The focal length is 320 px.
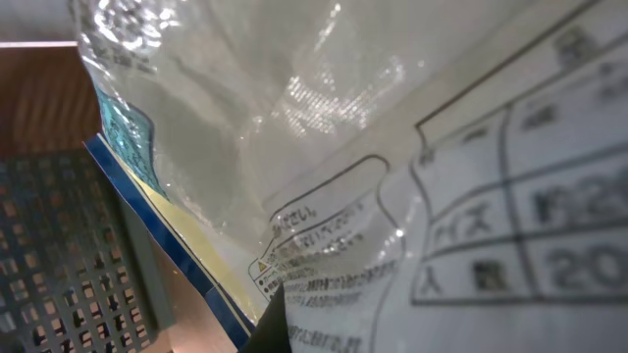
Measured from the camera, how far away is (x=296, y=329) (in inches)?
2.47

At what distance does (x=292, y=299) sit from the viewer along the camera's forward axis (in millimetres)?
75
